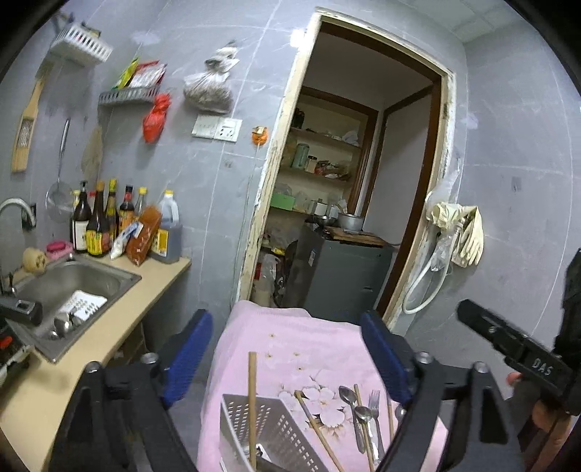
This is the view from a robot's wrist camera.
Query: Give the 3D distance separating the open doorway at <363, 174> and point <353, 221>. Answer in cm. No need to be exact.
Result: About 72 centimetres, straight-line.
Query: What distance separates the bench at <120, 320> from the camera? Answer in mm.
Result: 392 millimetres from the camera.
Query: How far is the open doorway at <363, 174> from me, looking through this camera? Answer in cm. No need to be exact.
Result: The depth is 194 centimetres.
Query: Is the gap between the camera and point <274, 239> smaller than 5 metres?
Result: Yes
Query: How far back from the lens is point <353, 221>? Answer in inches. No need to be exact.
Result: Estimated at 60 inches.
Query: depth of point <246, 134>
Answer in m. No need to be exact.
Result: About 0.70 metres.
